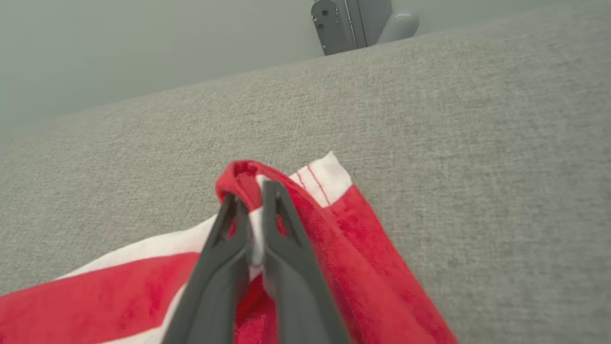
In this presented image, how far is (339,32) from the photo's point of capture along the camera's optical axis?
469 mm

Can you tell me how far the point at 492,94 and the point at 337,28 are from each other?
36.0cm

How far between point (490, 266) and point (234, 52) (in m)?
0.477

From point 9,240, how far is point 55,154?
0.066 metres

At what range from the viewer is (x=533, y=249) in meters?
0.105

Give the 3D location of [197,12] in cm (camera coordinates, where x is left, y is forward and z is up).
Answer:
(14.5, 46.4, 21.6)

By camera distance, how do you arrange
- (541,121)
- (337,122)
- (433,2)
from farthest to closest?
(433,2)
(337,122)
(541,121)

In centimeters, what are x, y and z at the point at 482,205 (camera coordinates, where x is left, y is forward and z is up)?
(-5.1, 11.6, -1.0)

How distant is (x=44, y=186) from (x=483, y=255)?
0.227 meters

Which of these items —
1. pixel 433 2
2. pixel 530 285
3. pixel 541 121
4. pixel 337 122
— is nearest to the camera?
pixel 530 285

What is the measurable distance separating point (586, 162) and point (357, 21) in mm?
393

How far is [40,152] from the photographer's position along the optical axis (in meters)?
0.228

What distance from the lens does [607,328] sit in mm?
91

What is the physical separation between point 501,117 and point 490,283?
0.194ft

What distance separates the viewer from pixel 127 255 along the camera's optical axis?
0.140 m

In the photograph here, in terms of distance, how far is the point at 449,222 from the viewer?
115mm

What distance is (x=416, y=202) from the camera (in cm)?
12.2

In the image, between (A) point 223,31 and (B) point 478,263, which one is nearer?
(B) point 478,263

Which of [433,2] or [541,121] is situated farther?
[433,2]

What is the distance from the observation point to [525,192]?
115 millimetres

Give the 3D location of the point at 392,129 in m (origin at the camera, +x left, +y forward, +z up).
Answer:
(-0.032, 0.144, 0.016)

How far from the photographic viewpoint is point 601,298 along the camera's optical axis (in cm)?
9.5

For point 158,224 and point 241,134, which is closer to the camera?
point 158,224
